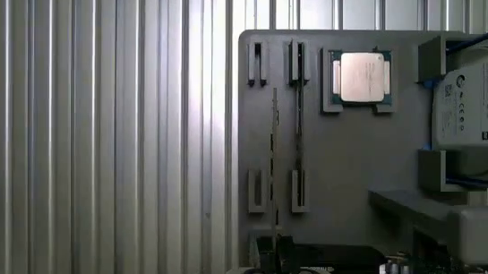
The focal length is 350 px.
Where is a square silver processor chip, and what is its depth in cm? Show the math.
Position in the image: (360, 74)
Endpoints: (333, 77), (387, 77)
Size in the image = 387 - 333 = 54 px
True size: about 4.6 cm
Distance from the camera = focal length * true size / size in the image = 350 * 4.6 / 54 = 29.8 cm
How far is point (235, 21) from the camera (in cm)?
32.2
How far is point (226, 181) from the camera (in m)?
0.321
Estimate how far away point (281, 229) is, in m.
0.312
